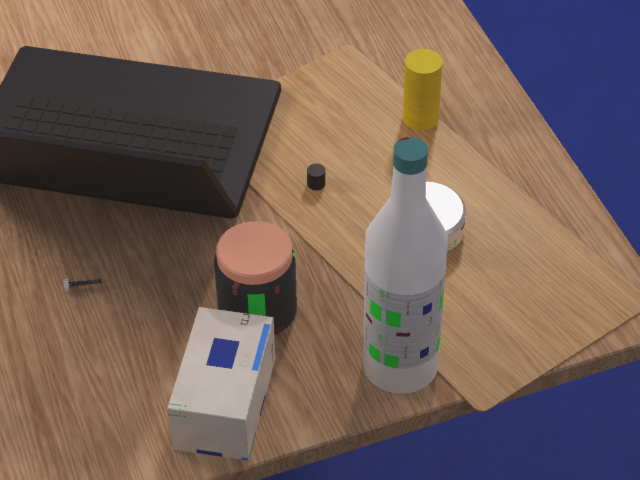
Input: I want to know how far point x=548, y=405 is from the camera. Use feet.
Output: ~7.8 feet
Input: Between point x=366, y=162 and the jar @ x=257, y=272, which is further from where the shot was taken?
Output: point x=366, y=162
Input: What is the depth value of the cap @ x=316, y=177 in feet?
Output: ~5.7 feet
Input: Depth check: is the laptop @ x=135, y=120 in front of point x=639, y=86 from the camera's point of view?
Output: yep
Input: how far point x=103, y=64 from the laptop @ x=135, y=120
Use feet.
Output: ~0.4 feet
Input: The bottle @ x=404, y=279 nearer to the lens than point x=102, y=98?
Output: yep
